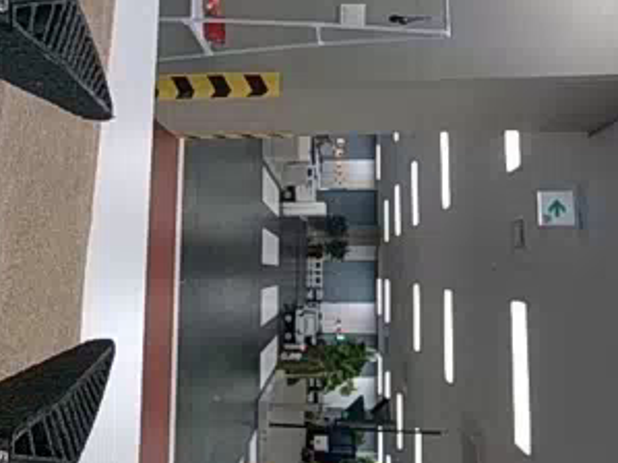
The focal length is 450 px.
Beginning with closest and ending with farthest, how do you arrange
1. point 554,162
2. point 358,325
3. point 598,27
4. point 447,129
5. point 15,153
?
point 15,153 → point 598,27 → point 447,129 → point 554,162 → point 358,325

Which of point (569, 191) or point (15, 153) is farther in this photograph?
point (569, 191)

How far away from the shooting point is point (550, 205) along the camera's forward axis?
2982 millimetres

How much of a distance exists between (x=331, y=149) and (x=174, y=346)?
8.21 meters

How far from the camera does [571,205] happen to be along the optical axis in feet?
9.74

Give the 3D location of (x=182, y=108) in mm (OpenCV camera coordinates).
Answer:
(-706, -684, 2461)

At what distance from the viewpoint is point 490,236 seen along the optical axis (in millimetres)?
4743

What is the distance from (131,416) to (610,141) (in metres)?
3.00

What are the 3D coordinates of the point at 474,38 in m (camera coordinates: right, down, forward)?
(0.785, -0.922, 2.157)

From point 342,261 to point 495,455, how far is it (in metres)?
6.59

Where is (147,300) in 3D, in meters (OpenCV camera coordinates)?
(-0.943, 0.405, 2.574)

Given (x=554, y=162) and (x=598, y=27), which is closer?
(x=598, y=27)

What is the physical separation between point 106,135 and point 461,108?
234.0cm

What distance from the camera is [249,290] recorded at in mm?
5736

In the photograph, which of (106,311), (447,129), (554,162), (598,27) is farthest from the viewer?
(554,162)

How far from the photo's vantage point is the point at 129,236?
584 millimetres

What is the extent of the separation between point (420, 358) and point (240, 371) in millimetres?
4071

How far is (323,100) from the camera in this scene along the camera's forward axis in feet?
7.78

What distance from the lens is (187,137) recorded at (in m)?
3.27

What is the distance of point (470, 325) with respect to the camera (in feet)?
17.88

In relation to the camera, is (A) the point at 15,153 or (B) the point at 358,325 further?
(B) the point at 358,325

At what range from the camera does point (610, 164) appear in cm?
269.0

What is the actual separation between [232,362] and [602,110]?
12.960 feet
